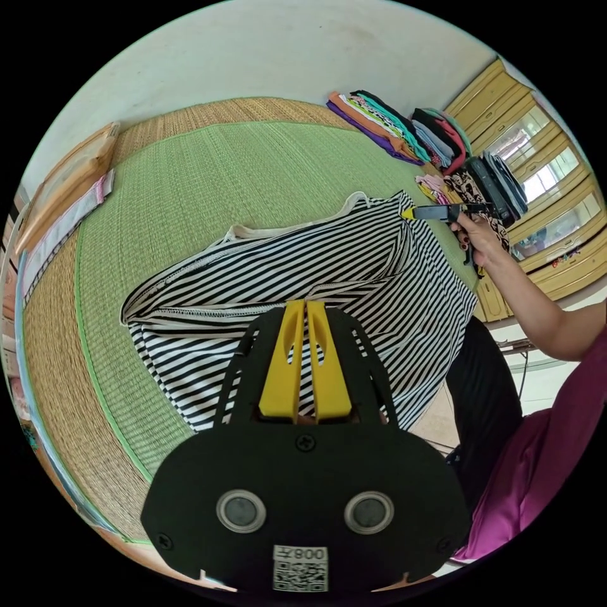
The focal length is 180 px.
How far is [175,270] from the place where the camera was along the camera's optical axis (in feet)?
0.823

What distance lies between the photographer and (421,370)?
0.348m

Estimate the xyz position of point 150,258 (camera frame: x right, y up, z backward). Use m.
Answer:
(-0.295, 0.093, -0.252)

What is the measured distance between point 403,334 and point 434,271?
26.5cm

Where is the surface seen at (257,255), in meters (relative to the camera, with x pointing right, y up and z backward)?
(-0.089, 0.096, -0.309)

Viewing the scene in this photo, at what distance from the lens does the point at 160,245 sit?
0.264 meters

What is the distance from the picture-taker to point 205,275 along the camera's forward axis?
0.889ft

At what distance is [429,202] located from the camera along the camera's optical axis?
0.670m

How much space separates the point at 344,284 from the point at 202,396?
31.6cm

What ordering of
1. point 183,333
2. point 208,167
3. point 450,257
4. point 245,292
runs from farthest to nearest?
point 450,257
point 208,167
point 245,292
point 183,333

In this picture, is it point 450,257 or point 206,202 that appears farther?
point 450,257

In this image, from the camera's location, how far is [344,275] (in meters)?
0.354

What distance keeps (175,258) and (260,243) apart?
0.547 ft

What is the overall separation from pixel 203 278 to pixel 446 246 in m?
0.859

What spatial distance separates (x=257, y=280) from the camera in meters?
0.296

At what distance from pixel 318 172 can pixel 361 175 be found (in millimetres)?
192

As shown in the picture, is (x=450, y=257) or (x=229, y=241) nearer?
(x=229, y=241)

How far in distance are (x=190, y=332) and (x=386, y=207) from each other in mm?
615

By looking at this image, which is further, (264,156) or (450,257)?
(450,257)

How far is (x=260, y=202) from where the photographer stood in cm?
35.5

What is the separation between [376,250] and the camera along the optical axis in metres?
0.405

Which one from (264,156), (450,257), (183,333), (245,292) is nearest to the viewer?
(183,333)

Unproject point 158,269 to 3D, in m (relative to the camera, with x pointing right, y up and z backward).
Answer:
(-0.272, 0.070, -0.254)
